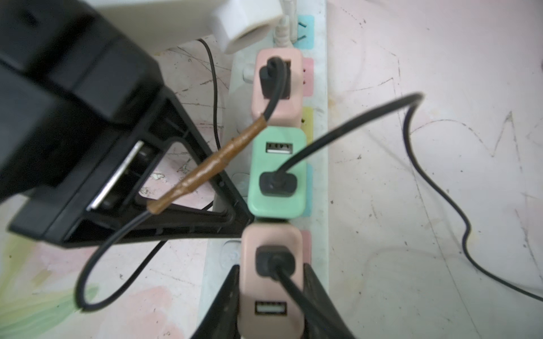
<question>Does the gap between the lens and pixel (150, 267) exceed 3 in? (yes/no)</question>
<answer>yes</answer>
<question>How much more distant than pixel (289, 178) is pixel (186, 326) in inches? Just the number.</question>
<answer>2.1</answer>
<question>Depth reading at pixel (468, 223) in inches? Just the number.</question>
<answer>6.1</answer>
